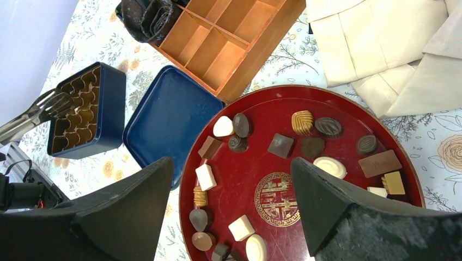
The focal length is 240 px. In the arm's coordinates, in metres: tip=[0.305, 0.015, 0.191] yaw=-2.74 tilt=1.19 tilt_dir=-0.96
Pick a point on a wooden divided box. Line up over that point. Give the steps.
Wooden divided box: pixel (226, 33)
Spot straight below the gripper: (299, 179)
Error right in the image ≈ -0.084 m
Error up in the image ≈ 0.222 m
Image right, in the arm's axes = (cos(yaw), sin(yaw)) = (cos(-2.74), sin(-2.74)) = (-0.920, -0.391)
Image up, in the arm's axes = (-sin(yaw), cos(yaw)) = (0.391, -0.920)
Move = error right × image right + error up × image up = -0.084 × (-0.920, -0.391) + 0.222 × (0.391, -0.920) = (0.164, -0.171) m
New position = tip + move = (0.305, 0.015) + (0.164, -0.171) = (0.469, -0.156) m
Length of the move = √(0.164² + (-0.171)²) = 0.237 m
Lined up before the move (within 0.02 m)? 0.237 ≥ 0.02, so no
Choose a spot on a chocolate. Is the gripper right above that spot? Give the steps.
Chocolate: pixel (329, 128)
Spot straight below the gripper: (299, 179)
Error right in the image ≈ 0.044 m
Error up in the image ≈ 0.060 m
Image right, in the arm's axes = (cos(yaw), sin(yaw)) = (cos(-2.74), sin(-2.74)) = (-0.920, -0.391)
Image up, in the arm's axes = (-sin(yaw), cos(yaw)) = (0.391, -0.920)
Move = error right × image right + error up × image up = 0.044 × (-0.920, -0.391) + 0.060 × (0.391, -0.920) = (-0.017, -0.072) m
New position = tip + move = (0.305, 0.015) + (-0.017, -0.072) = (0.288, -0.057) m
Length of the move = √((-0.017)² + (-0.072)²) = 0.074 m
Lined up (within 0.02 m)? 0.074 ≥ 0.02, so no
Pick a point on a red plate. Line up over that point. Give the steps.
Red plate: pixel (252, 193)
Spot straight below the gripper: (299, 179)
Error right in the image ≈ -0.067 m
Error up in the image ≈ -0.017 m
Image right, in the arm's axes = (cos(yaw), sin(yaw)) = (cos(-2.74), sin(-2.74)) = (-0.920, -0.391)
Image up, in the arm's axes = (-sin(yaw), cos(yaw)) = (0.391, -0.920)
Move = error right × image right + error up × image up = -0.067 × (-0.920, -0.391) + (-0.017) × (0.391, -0.920) = (0.055, 0.042) m
New position = tip + move = (0.305, 0.015) + (0.055, 0.042) = (0.360, 0.057) m
Length of the move = √(0.055² + 0.042²) = 0.069 m
Lined up before the move (within 0.02 m)? 0.069 ≥ 0.02, so no
